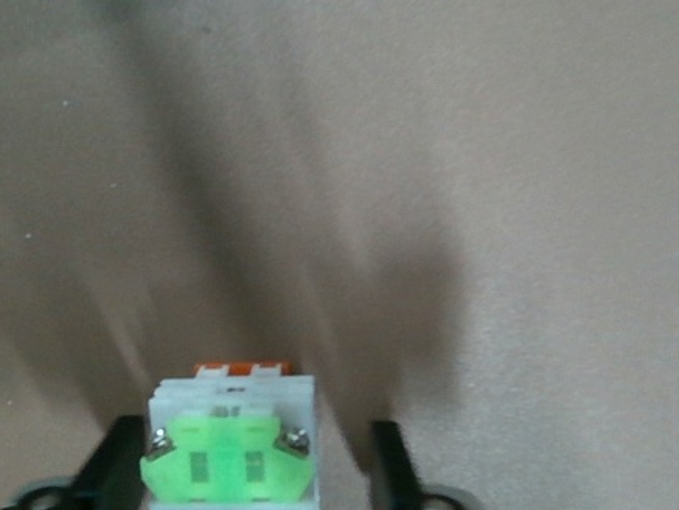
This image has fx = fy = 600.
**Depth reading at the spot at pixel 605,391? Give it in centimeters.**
15.6 cm

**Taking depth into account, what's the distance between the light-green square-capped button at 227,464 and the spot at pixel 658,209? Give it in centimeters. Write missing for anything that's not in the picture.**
11.4 cm

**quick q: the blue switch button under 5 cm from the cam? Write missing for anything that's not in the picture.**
missing

